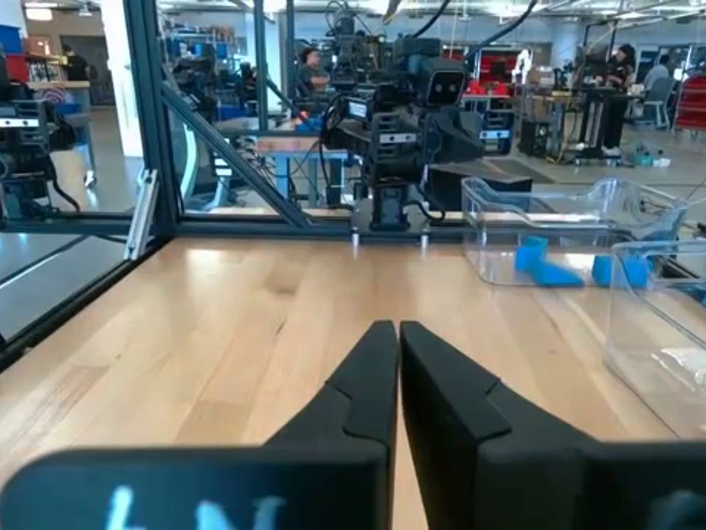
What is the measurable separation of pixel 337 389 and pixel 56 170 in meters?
0.923

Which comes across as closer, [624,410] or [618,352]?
[624,410]

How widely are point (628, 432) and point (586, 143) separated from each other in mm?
4791

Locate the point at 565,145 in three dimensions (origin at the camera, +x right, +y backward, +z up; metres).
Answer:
(2.058, -4.551, 1.161)

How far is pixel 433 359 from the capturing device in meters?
0.083

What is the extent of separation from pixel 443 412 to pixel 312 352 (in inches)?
15.79

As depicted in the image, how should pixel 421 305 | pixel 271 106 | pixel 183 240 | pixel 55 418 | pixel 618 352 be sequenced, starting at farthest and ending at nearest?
pixel 271 106 → pixel 183 240 → pixel 421 305 → pixel 618 352 → pixel 55 418

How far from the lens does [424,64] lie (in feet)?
1.955

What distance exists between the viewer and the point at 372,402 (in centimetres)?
6.7

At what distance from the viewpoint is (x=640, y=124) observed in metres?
4.594

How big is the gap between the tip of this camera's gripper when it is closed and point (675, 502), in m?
0.076

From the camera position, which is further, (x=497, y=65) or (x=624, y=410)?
(x=497, y=65)

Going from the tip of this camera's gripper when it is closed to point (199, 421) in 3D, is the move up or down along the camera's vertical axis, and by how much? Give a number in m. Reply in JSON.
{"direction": "down", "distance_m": 0.103}

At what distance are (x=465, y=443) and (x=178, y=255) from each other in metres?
0.709

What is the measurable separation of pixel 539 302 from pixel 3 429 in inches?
21.23

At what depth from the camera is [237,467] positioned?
0.034 m

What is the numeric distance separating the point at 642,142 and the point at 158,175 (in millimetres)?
5064

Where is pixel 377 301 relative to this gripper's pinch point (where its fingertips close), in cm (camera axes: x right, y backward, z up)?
(1.8, -46.2, -2.5)

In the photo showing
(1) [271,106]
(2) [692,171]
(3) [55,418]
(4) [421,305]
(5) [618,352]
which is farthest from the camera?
(2) [692,171]

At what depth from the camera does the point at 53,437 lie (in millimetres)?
348

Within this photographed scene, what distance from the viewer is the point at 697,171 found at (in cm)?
428.5

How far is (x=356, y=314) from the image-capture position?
539 millimetres

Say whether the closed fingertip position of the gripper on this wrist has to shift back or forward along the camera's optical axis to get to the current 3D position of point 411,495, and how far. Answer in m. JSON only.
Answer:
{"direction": "forward", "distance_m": 0.195}

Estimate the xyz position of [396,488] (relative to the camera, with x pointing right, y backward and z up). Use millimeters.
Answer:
(28, -308, -146)

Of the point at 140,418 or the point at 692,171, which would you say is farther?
the point at 692,171

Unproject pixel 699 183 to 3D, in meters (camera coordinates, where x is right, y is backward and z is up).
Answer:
(2.992, -4.028, 0.705)

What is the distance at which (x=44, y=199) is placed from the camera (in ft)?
2.694
